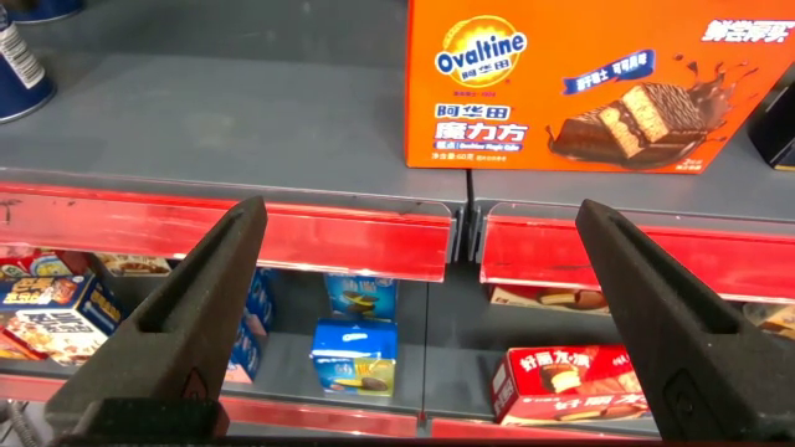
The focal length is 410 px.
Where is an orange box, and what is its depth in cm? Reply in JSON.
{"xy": [562, 86], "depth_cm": 19.8}
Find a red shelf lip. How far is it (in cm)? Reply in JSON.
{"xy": [336, 240], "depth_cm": 23.1}
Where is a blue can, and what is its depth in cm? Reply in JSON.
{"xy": [26, 85], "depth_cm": 26.3}
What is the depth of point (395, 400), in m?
0.544
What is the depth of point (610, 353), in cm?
47.8
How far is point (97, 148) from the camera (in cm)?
25.2
